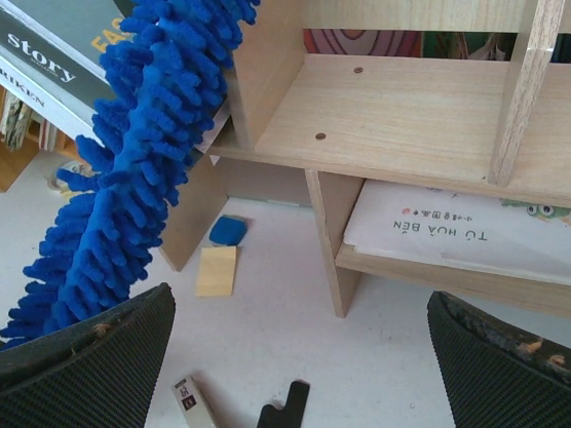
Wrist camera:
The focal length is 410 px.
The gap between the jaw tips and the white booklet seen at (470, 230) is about twenty-seven centimetres.
